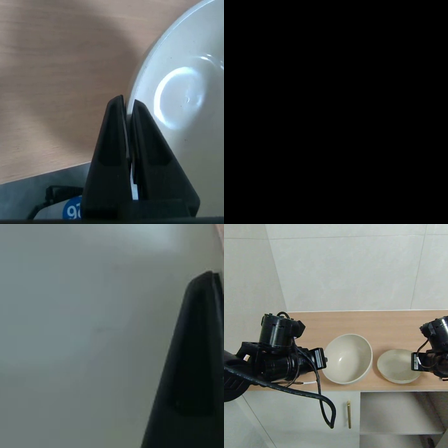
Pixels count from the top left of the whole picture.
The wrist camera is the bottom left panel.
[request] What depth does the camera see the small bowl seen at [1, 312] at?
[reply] Approx. 0.170 m.
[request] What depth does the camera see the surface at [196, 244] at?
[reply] Approx. 0.136 m.
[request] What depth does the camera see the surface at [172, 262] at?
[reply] Approx. 0.143 m.
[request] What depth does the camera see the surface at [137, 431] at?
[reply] Approx. 0.152 m.
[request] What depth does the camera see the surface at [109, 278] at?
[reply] Approx. 0.156 m.
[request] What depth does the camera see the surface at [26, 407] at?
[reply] Approx. 0.167 m.
